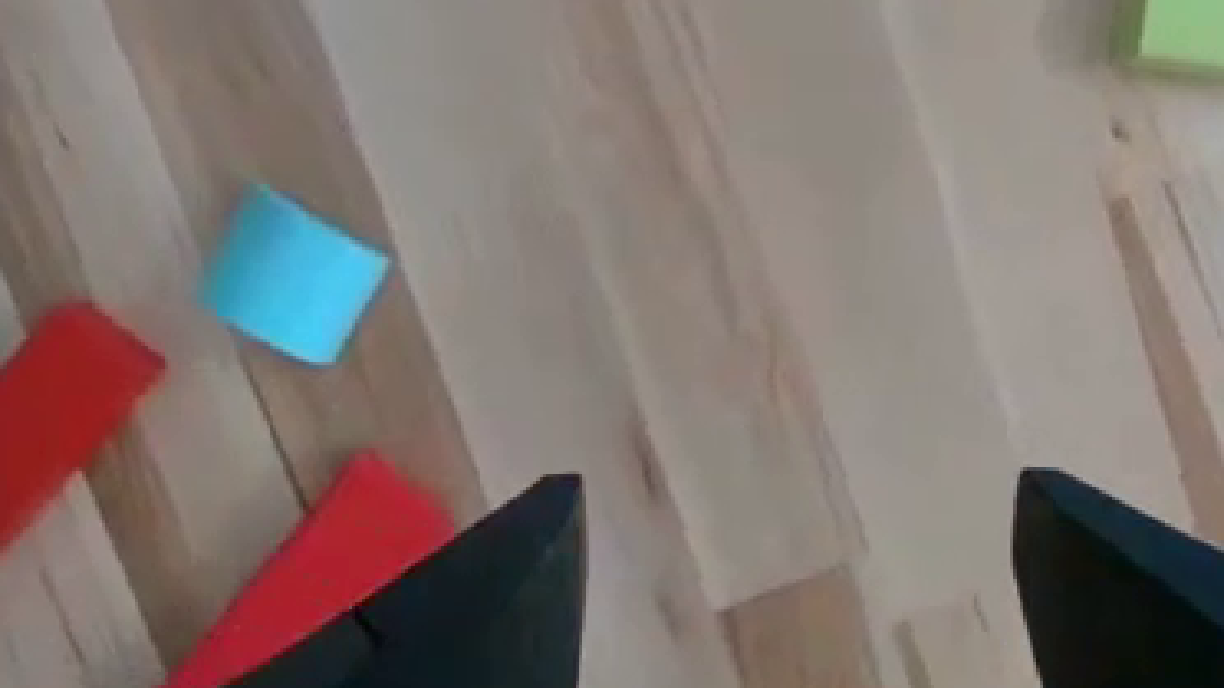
grip width for the light blue bar: 34 millimeters.
the light blue bar camera depth: 243 millimeters.
